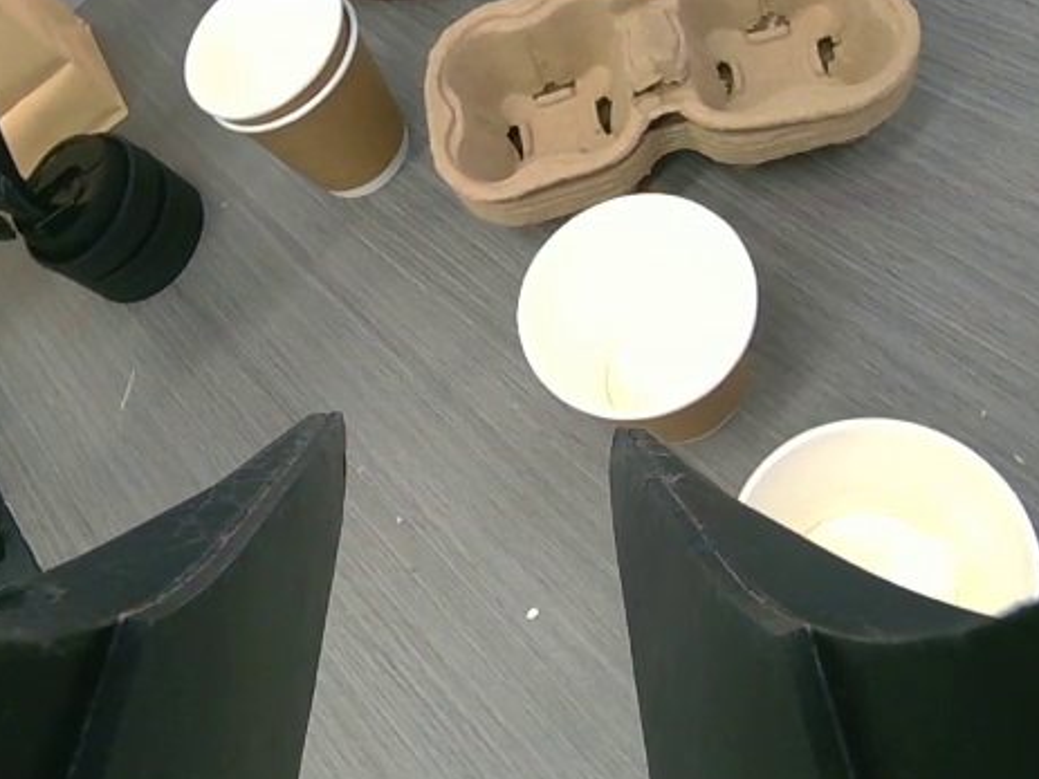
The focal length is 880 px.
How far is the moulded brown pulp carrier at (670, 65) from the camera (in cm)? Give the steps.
Physical span ≈ 21.0 cm
Endpoints: (428, 129), (910, 3)
Span in the image = √((910 − 428)² + (129 − 3)²) = 498 px
Depth = focal length × physical span / span in the image = 880 × 21.0 / 498 = 37.1 cm
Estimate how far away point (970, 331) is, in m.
0.361
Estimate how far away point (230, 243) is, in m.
0.529
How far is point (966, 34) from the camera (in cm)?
40.9
